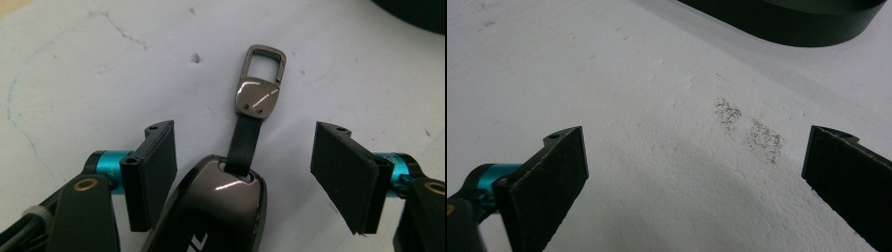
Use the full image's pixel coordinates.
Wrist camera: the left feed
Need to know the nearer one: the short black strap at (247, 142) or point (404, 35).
The short black strap at (247, 142), it seems.
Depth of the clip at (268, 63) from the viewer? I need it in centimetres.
Depth: 12.6 cm.
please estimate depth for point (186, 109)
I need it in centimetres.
It's about 11.8 cm away.
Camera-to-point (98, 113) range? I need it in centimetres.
The camera is 11.6 cm from point (98, 113).
